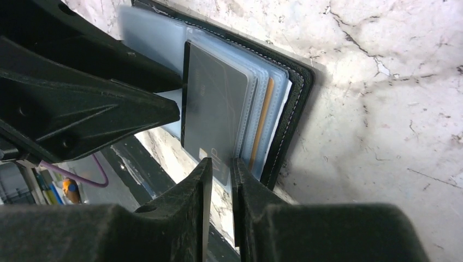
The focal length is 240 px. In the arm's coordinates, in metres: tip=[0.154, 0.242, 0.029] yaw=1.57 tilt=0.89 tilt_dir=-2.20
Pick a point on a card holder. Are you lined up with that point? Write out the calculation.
Card holder: pixel (300, 71)
Going straight down, the gripper lands at: (229, 158)
Offset right in the image ≈ 0.041 m
Offset up in the image ≈ 0.058 m
Image right, in the arm's axes = (cos(yaw), sin(yaw)) = (cos(1.57), sin(1.57)) = (0.001, 1.000)
Image up, in the arm's axes = (-sin(yaw), cos(yaw)) = (-1.000, 0.001)
Move = offset right · image right + offset up · image up = 0.041 · (0.001, 1.000) + 0.058 · (-1.000, 0.001) = (-0.058, 0.041) m
Goal = tip + move = (0.154, 0.242) + (-0.058, 0.041) = (0.096, 0.283) m
Distance to move = √((-0.058)² + 0.041²) = 0.071 m
Lined up (within 0.02 m)? 0.071 ≥ 0.02, so no
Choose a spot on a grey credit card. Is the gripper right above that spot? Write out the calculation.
Grey credit card: pixel (216, 87)
Going straight down, the gripper lands at: (229, 158)
Offset right in the image ≈ -0.007 m
Offset up in the image ≈ 0.045 m
Image right, in the arm's axes = (cos(yaw), sin(yaw)) = (cos(1.57), sin(1.57)) = (0.001, 1.000)
Image up, in the arm's axes = (-sin(yaw), cos(yaw)) = (-1.000, 0.001)
Move = offset right · image right + offset up · image up = -0.007 · (0.001, 1.000) + 0.045 · (-1.000, 0.001) = (-0.045, -0.007) m
Goal = tip + move = (0.154, 0.242) + (-0.045, -0.007) = (0.109, 0.235) m
Distance to move = √((-0.045)² + (-0.007)²) = 0.046 m
Lined up (within 0.02 m)? 0.046 ≥ 0.02, so no
